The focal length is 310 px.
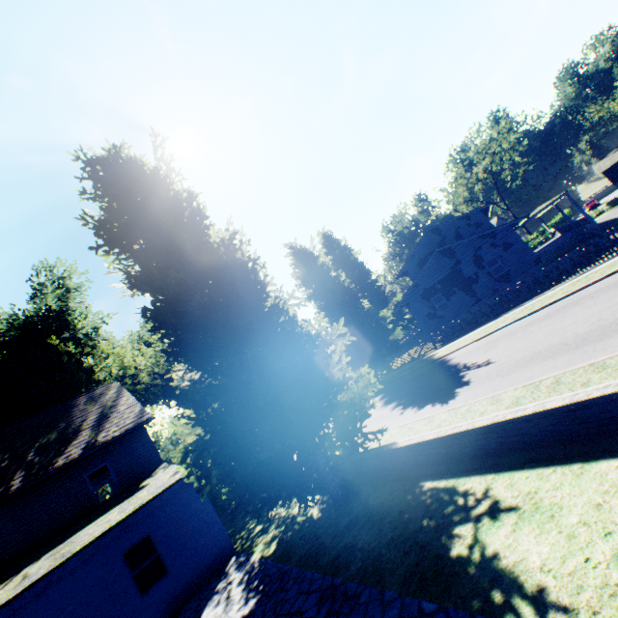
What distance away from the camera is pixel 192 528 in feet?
38.0

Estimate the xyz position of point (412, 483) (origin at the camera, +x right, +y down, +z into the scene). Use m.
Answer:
(2.70, 4.53, 8.03)

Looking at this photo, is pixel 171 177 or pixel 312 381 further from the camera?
pixel 171 177

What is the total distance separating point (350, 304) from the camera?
2991cm

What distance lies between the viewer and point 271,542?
1041 cm

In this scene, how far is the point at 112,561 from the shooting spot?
10.2 metres

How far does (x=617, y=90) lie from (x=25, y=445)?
13008 cm

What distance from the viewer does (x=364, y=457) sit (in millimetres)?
9844

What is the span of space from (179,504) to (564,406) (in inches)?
501

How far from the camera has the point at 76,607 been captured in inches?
368

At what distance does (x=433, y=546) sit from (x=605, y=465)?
10.2 feet

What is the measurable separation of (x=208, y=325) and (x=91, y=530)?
8.76 metres

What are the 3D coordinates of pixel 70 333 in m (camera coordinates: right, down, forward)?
(-19.85, 2.05, 25.77)

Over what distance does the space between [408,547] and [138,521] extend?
9.90 meters

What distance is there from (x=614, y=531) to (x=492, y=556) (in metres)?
1.60

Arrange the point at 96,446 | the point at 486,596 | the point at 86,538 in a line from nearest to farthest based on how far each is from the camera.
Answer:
the point at 486,596 → the point at 86,538 → the point at 96,446

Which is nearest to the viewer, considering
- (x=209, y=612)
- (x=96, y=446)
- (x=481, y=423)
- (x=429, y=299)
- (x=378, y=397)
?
(x=481, y=423)

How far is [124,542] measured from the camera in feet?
34.6

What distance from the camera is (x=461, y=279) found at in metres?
26.1

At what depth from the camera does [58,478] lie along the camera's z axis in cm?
1419

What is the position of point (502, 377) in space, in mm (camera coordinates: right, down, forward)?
(6721, 2363, 10727)

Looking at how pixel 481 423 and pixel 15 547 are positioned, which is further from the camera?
pixel 15 547

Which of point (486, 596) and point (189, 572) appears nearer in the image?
point (486, 596)
